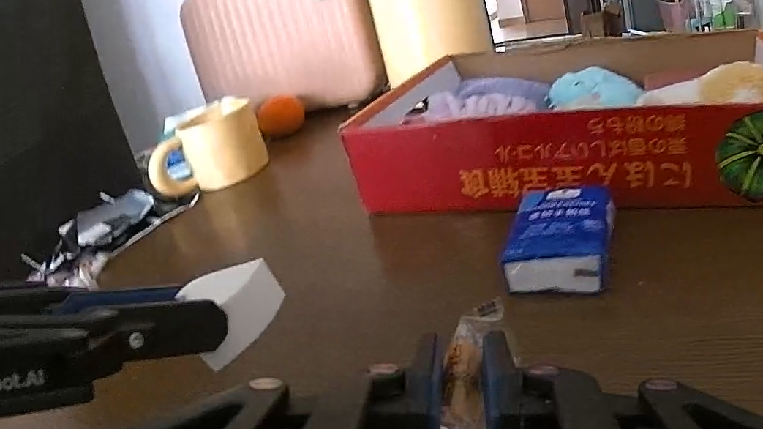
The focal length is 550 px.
Query: Where the blue tissue pack seen at x=557, y=250 currently is, that's where the red cardboard box seen at x=532, y=165 should go; what's the move in the camera's left/right, up/down and forward/back directions? I need it in centimeters. Roughly is fine.
Result: right: 0 centimetres / down: 5 centimetres / back: 7 centimetres
Query: Does the black paper bag seen at x=13, y=121 appear to the left or to the right of the red cardboard box seen at x=532, y=165 in the frame?
Result: left
Query: is the blue tissue pack farther from the camera than the black paper bag seen at x=13, y=121 or closer? one word please
Result: closer
Query: Does the width of the blue tissue pack exceed 9 centimetres? Write 1 for yes and 0 for no.
Result: 0
